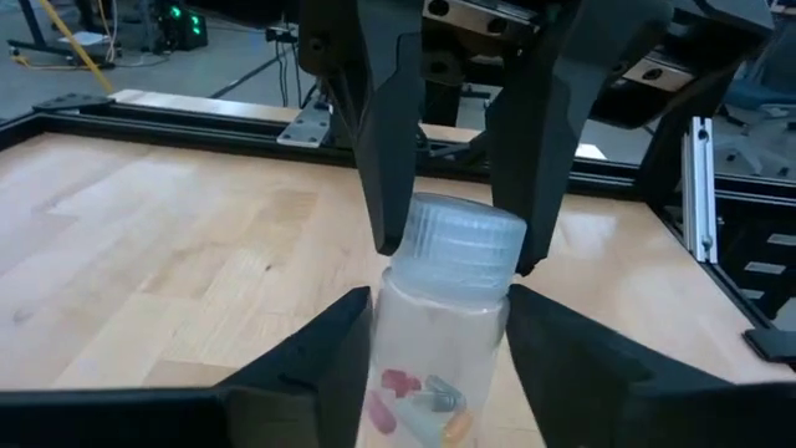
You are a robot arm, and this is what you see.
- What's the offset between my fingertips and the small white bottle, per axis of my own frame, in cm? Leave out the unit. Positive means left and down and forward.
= (0.0, -1.2, -1.3)
